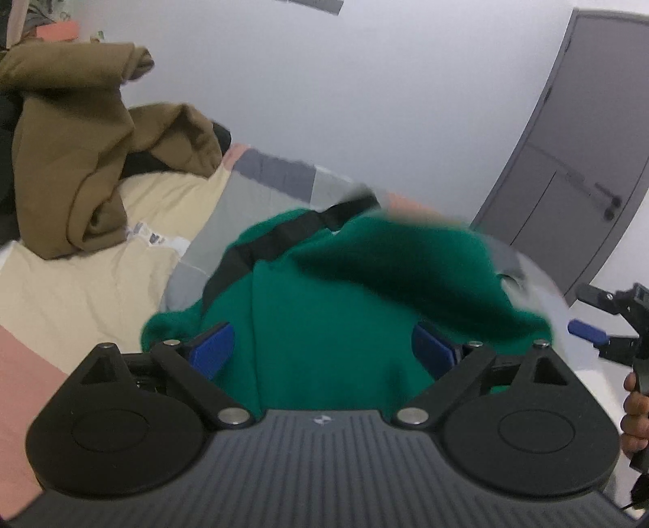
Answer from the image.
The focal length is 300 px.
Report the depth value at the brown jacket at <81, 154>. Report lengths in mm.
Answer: 272 millimeters
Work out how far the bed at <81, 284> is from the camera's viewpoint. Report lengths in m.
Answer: 0.25 meters
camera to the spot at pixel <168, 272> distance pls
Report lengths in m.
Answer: 0.32 meters
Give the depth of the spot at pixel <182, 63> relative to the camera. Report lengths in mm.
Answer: 1152 millimeters
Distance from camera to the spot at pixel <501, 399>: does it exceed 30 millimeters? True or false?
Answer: true
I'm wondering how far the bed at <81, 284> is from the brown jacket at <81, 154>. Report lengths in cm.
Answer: 17 centimeters
